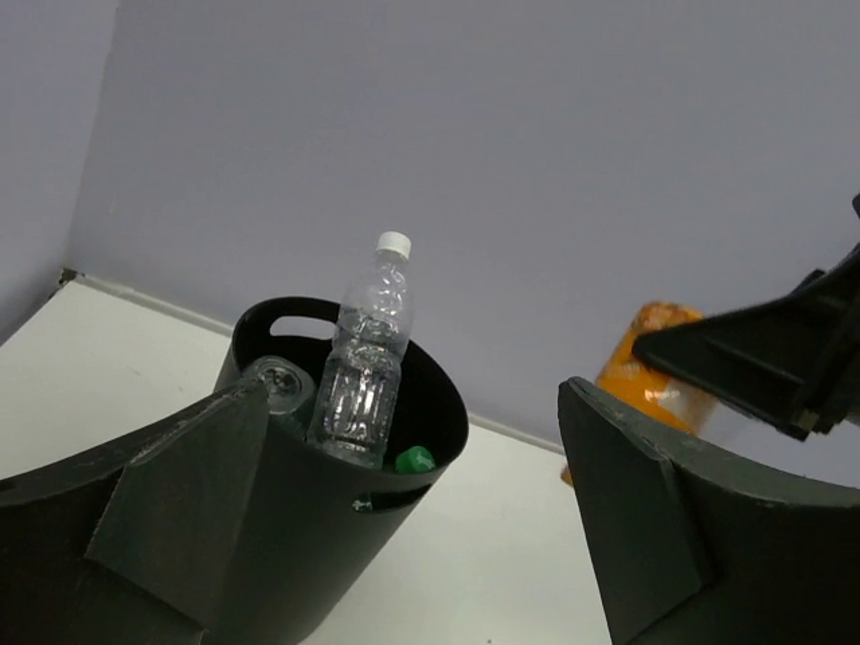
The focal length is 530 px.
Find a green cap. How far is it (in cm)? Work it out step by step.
Position in the image: (417, 460)
Edge pixels: (395, 460), (433, 460)
Apparent size = 433 - 395 = 38 px
Real size ≈ 3.0 cm
Depth = focal length × real size / apparent size = 530 × 3.0 / 38 = 41.8 cm
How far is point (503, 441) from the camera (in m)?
0.922
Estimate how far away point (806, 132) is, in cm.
74.3
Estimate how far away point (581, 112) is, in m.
0.696
